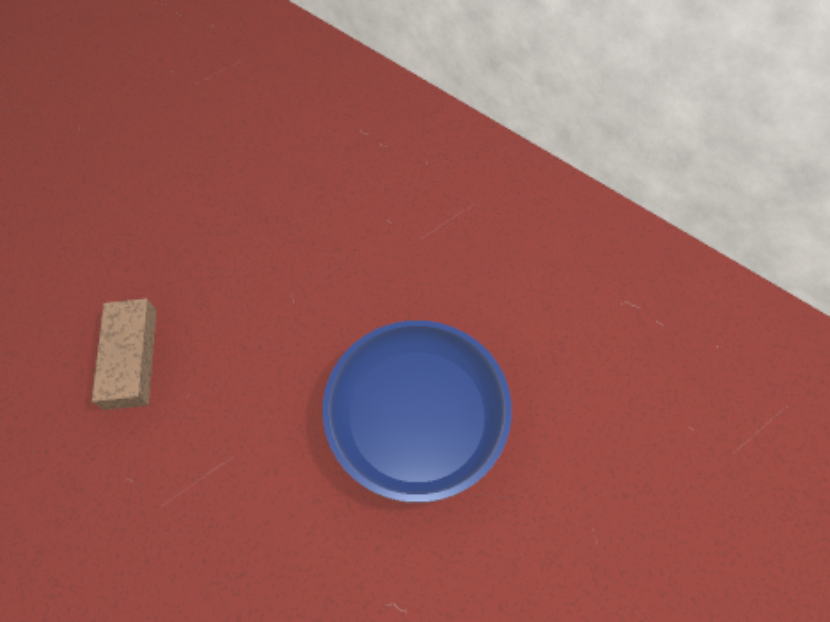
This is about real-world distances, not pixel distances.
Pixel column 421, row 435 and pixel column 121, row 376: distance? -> 236 mm.
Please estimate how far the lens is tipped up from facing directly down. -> 27°.
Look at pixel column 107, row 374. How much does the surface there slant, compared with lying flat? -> 0°.
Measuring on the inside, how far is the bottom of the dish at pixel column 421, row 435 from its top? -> 22 mm.
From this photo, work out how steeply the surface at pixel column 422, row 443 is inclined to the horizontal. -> 0°.
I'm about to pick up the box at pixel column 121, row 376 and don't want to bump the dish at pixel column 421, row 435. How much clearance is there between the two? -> 143 mm.
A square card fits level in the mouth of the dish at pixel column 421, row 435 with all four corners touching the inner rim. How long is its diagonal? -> 130 mm.
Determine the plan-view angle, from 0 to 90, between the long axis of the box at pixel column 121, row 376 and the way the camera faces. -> 5°.
